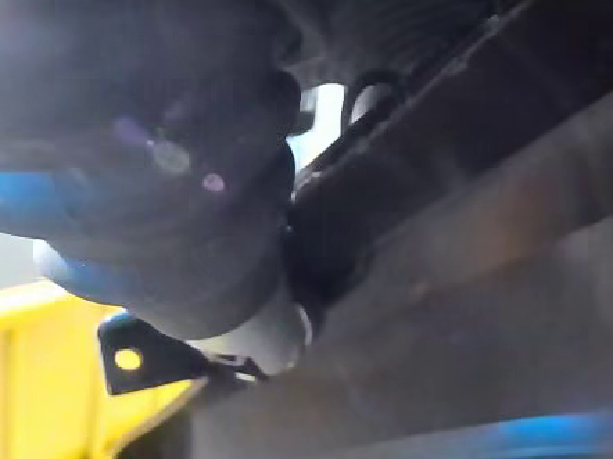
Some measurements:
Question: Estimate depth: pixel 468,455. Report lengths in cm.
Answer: 9cm.

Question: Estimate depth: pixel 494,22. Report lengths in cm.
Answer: 7cm.

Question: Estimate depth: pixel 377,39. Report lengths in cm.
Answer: 8cm.

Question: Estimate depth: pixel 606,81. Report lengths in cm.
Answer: 7cm.

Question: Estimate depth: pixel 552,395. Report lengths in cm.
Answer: 8cm.

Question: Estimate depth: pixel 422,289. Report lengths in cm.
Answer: 9cm.

